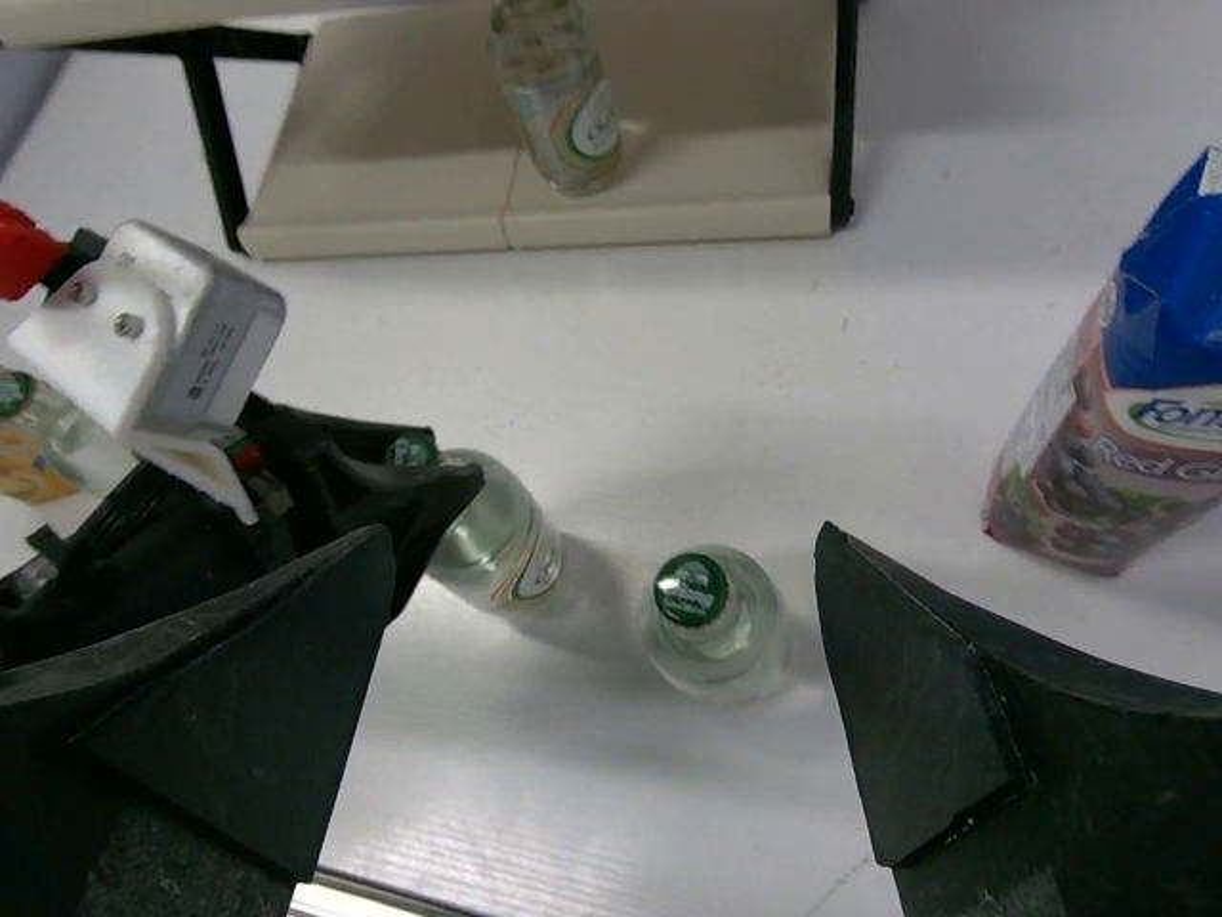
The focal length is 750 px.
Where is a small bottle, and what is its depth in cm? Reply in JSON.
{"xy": [711, 616], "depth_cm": 26.3}
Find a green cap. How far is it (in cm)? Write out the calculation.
Pixel: (690, 583)
Edges: (653, 590), (728, 590)
Apparent span = 728 - 653 = 75 px
True span ≈ 2.6 cm
Distance from the camera = focal length · true span / apparent span = 750 · 2.6 / 75 = 26.0 cm
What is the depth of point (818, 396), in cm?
46.5
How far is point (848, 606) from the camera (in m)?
0.127
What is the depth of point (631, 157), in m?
0.536
